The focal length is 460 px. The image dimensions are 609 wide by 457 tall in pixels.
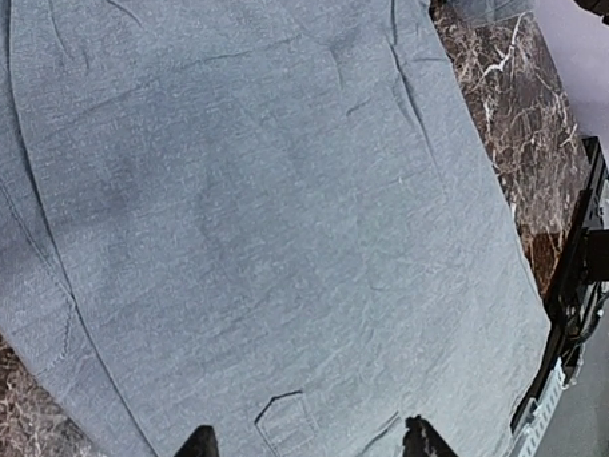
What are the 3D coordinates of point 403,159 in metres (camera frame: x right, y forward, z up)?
(0.062, 0.280, 0.043)

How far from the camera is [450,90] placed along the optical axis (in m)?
0.32

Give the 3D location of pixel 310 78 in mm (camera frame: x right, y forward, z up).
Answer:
(3, 229, 78)

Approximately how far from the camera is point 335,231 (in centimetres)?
23.9

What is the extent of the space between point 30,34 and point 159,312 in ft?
0.40

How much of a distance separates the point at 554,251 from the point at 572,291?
0.173ft

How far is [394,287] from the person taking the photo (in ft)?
0.88

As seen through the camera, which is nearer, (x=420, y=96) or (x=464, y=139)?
(x=420, y=96)

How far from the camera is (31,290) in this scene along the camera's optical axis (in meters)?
0.15

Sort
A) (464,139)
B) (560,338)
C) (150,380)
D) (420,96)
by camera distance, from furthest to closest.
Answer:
(560,338), (464,139), (420,96), (150,380)

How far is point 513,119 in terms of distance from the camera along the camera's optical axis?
39.4cm

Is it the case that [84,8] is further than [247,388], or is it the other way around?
[247,388]

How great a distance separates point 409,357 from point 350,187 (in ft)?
0.37

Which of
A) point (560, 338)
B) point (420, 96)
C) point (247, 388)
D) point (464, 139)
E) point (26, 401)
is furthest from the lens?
point (560, 338)

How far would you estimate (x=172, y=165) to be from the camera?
18.1 cm

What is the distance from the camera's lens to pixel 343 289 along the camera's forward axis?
24.1 cm

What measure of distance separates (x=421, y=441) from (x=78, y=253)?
5.37 inches

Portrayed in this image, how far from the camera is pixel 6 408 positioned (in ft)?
0.47

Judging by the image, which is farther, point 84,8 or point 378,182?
point 378,182

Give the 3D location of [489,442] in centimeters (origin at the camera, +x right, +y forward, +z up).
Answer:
(15.3, 33.4, -18.0)

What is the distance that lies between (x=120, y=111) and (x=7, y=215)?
0.06m

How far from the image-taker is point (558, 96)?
19.22 inches

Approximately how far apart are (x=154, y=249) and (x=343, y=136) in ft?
0.40
